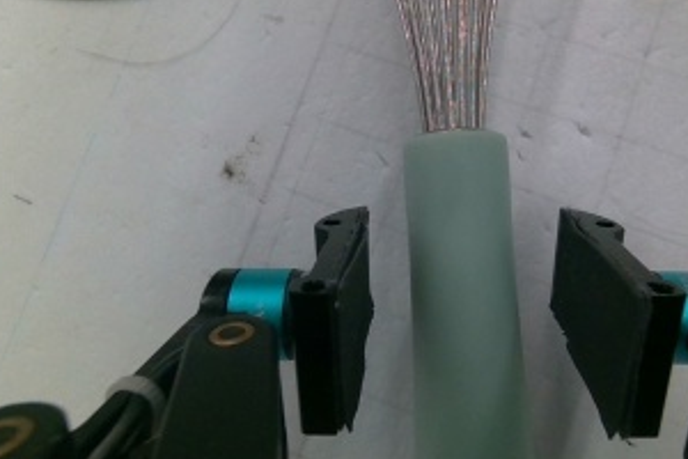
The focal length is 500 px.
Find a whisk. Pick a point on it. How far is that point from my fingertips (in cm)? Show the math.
Where the fingertips would meet: at (460, 252), depth ~ 11.2 cm
Whisk: at (473, 448), depth ~ 8.0 cm
Ahead = object depth - fingertip depth = 8.0 - 11.2 = -3.2 cm
Right of the fingertips ~ -0.1 cm
Down from the fingertips ~ 3.0 cm
Straight-line distance = sqrt(ahead**2 + right**2 + down**2) = sqrt((-3.2)**2 + (-0.1)**2 + 3.0**2) = 4.4 cm
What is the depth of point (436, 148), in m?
0.097
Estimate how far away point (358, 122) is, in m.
0.125
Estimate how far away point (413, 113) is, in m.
0.125
